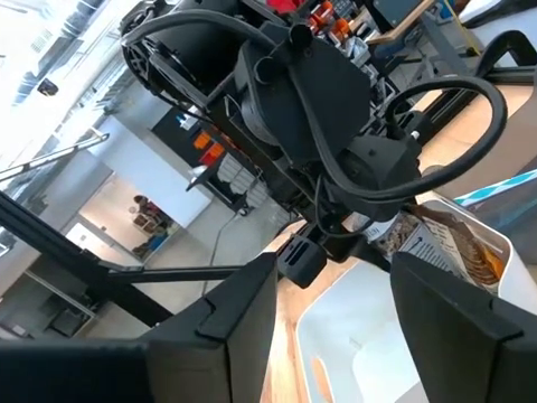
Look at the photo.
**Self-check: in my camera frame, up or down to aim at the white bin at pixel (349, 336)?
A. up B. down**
B

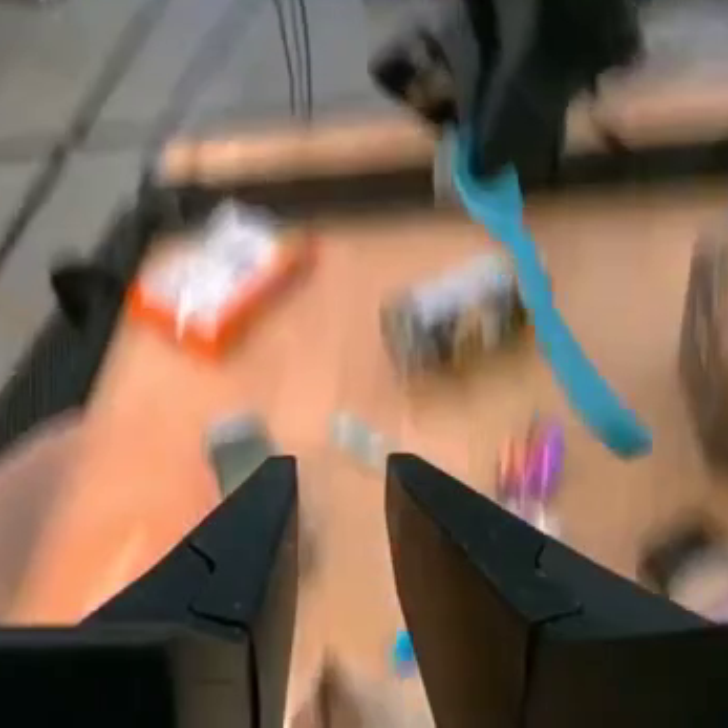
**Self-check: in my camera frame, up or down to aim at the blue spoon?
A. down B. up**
B

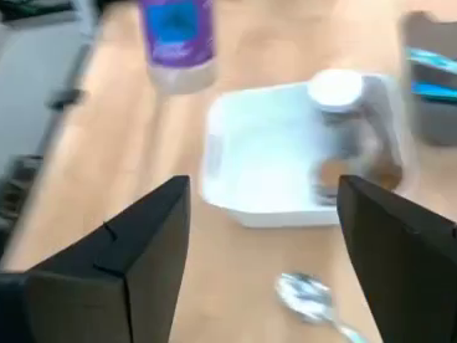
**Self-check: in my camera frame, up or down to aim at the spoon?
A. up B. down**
B

